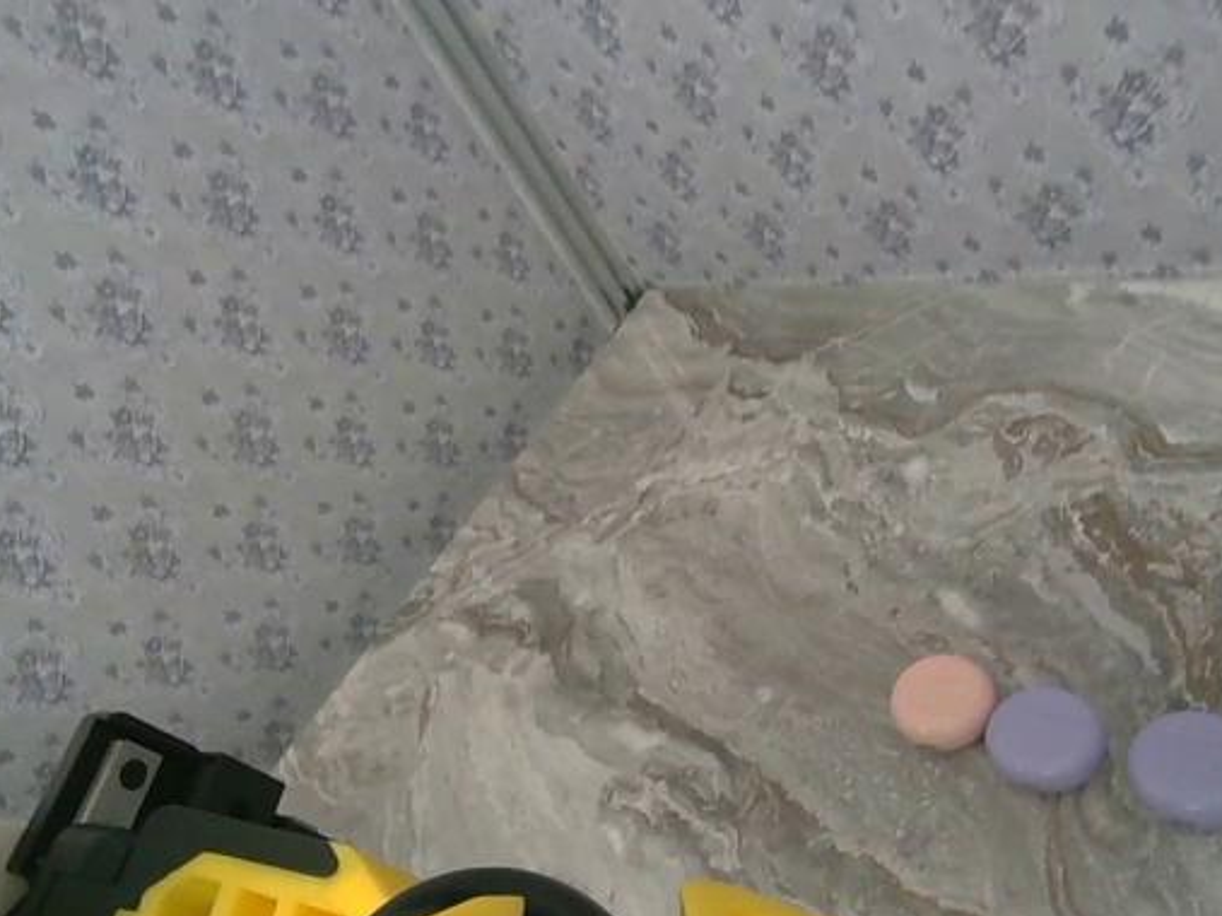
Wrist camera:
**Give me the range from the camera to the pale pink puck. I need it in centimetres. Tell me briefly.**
45.2 cm from the camera.

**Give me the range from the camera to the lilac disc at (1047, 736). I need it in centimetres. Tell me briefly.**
41.3 cm from the camera.

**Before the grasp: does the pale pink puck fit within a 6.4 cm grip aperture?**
Yes

